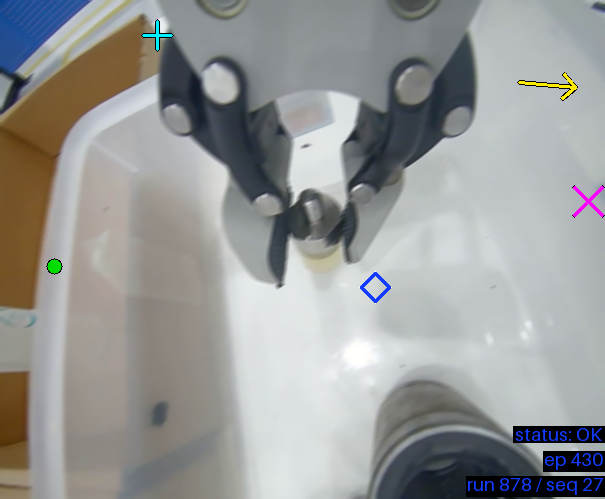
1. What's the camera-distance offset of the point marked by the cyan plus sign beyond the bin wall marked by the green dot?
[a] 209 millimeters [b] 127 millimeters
[b]
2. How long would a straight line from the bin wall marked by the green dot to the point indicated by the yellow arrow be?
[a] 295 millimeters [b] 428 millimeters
[a]
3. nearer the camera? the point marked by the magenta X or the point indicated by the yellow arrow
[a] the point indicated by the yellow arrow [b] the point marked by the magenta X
[b]
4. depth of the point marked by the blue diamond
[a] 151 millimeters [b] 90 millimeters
[a]
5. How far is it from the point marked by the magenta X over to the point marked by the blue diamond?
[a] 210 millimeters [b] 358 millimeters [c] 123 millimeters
[c]
